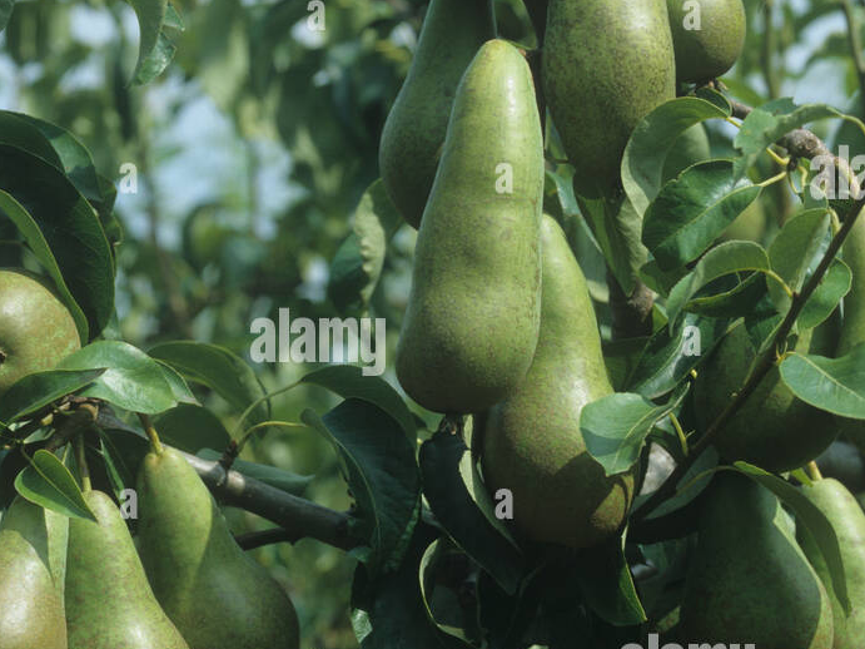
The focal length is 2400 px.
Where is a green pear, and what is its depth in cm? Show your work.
Position in the image: (480, 247)
Edge pixels: (457, 410), (506, 41)
Size in the image = sqrt((506 - 457)^2 + (410 - 41)^2) = 372 px
True size ≈ 12.7 cm
Depth = focal length * true size / size in the image = 2400 * 12.7 / 372 = 81.9 cm
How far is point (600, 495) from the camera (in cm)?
81.7
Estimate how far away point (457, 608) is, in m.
0.918
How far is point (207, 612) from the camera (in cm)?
85.7
